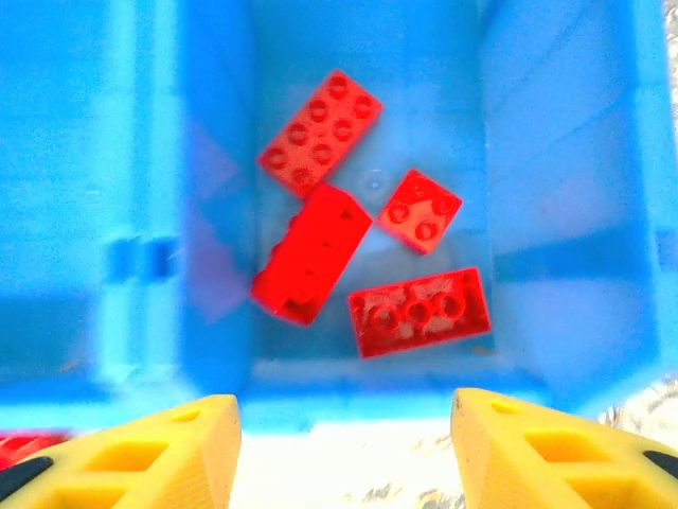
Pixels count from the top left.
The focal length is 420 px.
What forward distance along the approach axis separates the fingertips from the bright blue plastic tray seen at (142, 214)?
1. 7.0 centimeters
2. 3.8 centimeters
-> 2. 3.8 centimeters
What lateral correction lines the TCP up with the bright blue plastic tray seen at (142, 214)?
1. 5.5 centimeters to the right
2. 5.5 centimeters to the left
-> 2. 5.5 centimeters to the left
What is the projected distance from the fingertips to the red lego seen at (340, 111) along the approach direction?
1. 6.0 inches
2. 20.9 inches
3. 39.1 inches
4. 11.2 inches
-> 1. 6.0 inches
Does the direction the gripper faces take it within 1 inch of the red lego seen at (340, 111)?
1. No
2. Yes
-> 1. No
